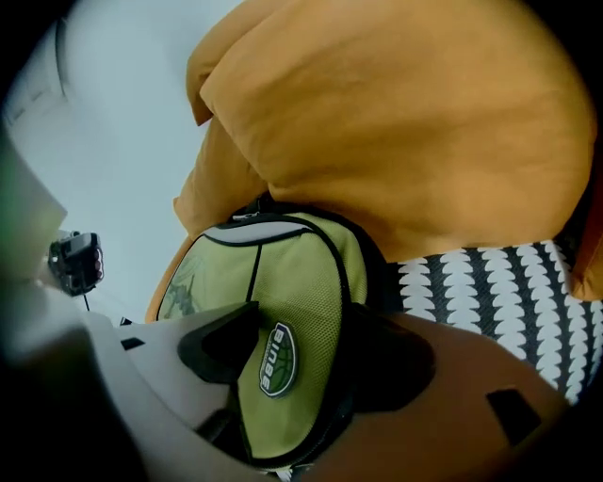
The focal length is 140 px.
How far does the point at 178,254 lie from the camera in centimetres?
46.9

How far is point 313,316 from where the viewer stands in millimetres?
99

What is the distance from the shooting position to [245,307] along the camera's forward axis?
0.081m

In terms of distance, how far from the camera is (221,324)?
60 millimetres

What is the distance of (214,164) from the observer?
0.217m

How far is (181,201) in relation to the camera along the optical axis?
36.6 centimetres

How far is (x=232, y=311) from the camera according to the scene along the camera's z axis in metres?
0.073

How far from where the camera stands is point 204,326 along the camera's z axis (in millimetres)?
55
